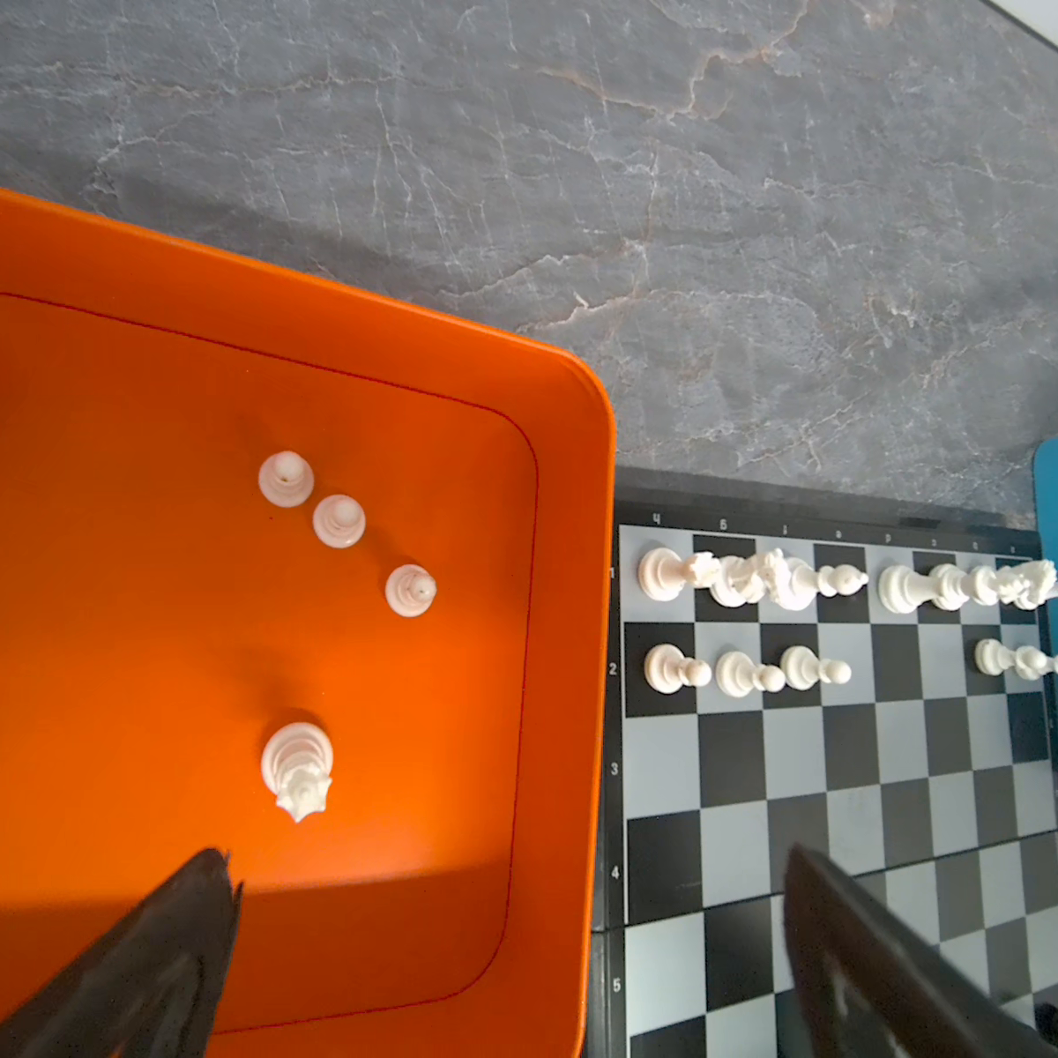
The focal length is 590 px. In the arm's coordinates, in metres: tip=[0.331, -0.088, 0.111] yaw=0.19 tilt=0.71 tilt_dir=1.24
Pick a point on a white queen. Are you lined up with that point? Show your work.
White queen: at (297, 765)
Spot straight below the gripper: (380, 756)
Gap right in the image ≈ -0.027 m
Gap up in the image ≈ 0.006 m
Image right, in the arm's axes = (cos(yaw), sin(yaw)) = (cos(0.19), sin(0.19)) = (0.982, 0.189)
Image up, in the arm's axes = (-sin(yaw), cos(yaw)) = (-0.189, 0.982)
Move = gap right × image right + gap up × image up = -0.027 × (0.982, 0.189) + 0.006 × (-0.189, 0.982) = (-0.028, 0.001) m
Target = tip + move = (0.331, -0.088) + (-0.028, 0.001) = (0.303, -0.087) m
Distance to move = √((-0.028)² + 0.001²) = 0.028 m
Lined up (within 0.02 m)? 0.028 ≥ 0.02, so no
